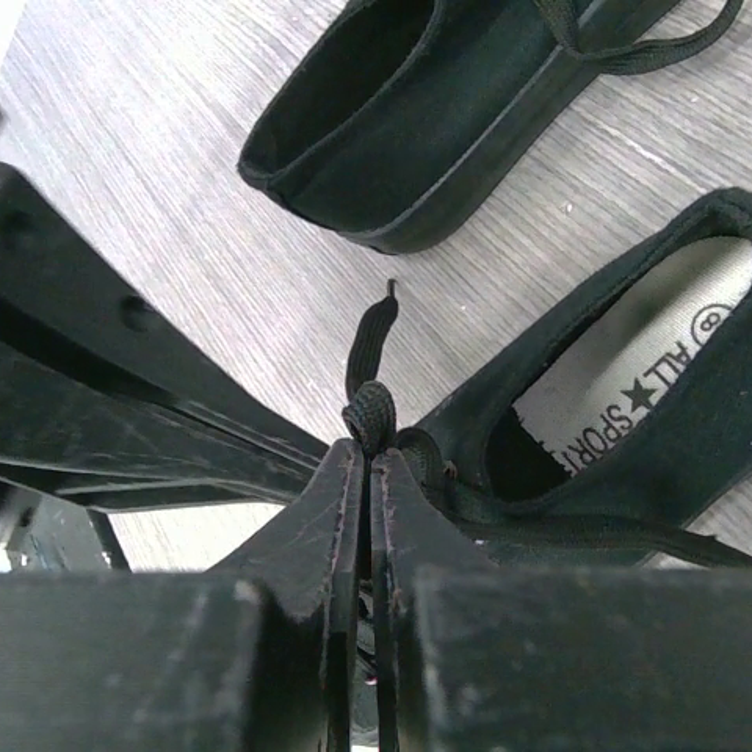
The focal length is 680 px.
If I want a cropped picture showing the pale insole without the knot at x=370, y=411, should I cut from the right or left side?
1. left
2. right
1
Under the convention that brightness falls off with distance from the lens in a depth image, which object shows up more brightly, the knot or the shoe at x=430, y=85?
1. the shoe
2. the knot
2
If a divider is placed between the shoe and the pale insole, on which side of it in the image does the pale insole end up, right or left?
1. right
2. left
1
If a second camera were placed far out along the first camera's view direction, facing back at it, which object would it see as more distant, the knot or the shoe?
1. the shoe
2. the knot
2
